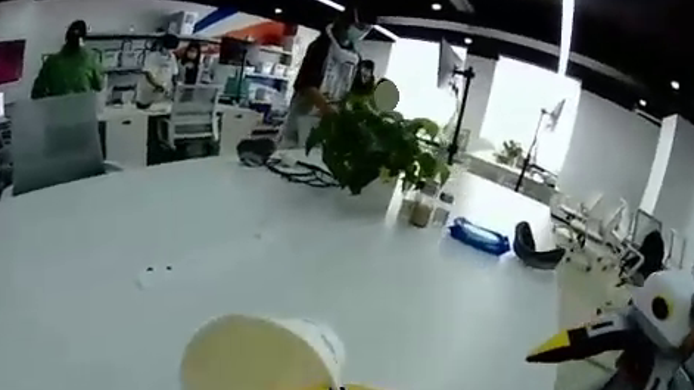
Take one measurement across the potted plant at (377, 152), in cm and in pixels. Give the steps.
Physical span ≈ 18.8 cm
Endpoints: (374, 184), (383, 112)
Span in the image = sqrt((383 - 374)^2 + (184 - 112)^2) = 73 px
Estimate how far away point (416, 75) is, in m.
5.12
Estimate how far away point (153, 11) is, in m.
3.42
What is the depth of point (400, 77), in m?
5.32
